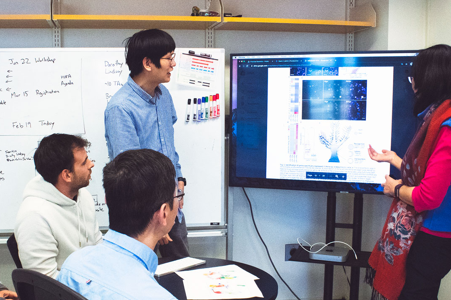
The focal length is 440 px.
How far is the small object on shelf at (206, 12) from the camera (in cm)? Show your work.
Edge pixels: (191, 10), (219, 14)
Actual size ≈ 15.7 cm
Apparent size = √((219 − 191)² + (14 − 10)²) = 28 px
Distance from the camera = focal length × actual size / apparent size = 440 × 15.7 / 28 = 246.7 cm
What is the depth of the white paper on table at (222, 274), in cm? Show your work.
Edge pixels: (175, 273), (249, 273)
Actual size ≈ 26.7 cm
Apparent size = 249 − 175 = 74 px
Distance from the camera = focal length × actual size / apparent size = 440 × 26.7 / 74 = 158.8 cm
